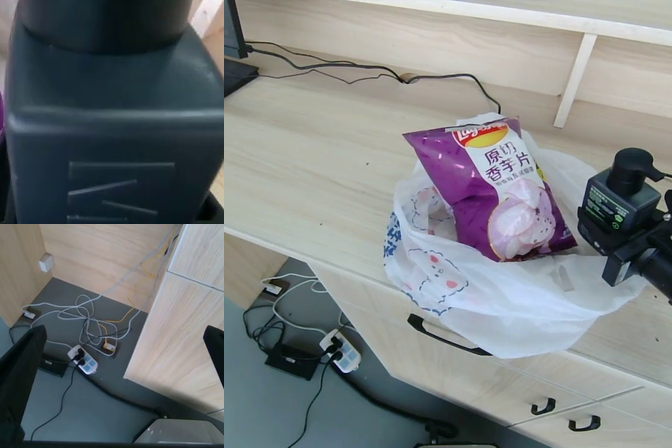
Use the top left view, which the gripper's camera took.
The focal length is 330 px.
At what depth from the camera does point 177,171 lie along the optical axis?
0.183ft

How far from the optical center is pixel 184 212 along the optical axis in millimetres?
64

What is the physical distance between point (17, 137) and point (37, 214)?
0.020m

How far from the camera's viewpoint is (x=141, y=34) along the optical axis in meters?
0.057

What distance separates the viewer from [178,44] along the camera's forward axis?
64mm

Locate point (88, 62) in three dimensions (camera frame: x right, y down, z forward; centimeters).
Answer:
(-0.4, -0.8, 5.6)

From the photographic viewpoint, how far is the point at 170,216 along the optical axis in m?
0.064

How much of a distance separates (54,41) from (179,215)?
40 mm

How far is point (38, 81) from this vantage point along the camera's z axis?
0.051 m

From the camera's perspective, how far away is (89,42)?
0.185ft

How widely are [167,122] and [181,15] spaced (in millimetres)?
22

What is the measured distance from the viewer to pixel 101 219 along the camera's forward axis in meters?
0.062

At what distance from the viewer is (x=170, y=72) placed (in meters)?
0.057

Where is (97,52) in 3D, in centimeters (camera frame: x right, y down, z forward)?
(-0.3, -1.0, 5.8)

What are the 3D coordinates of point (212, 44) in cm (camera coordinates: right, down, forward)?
(10.0, -6.8, 35.8)

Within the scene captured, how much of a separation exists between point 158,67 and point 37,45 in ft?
0.071

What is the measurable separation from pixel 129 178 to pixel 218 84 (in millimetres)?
21
